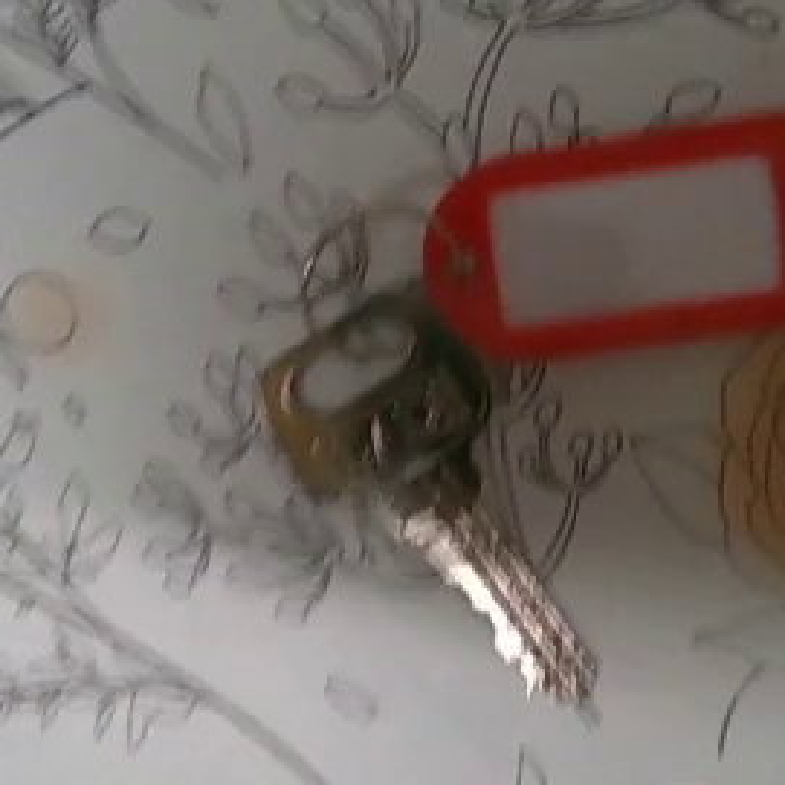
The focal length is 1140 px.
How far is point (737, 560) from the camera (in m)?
0.128
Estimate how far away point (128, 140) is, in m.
0.126
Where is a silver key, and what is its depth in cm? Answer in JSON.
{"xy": [392, 444], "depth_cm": 12.9}
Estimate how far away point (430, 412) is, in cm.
12.8
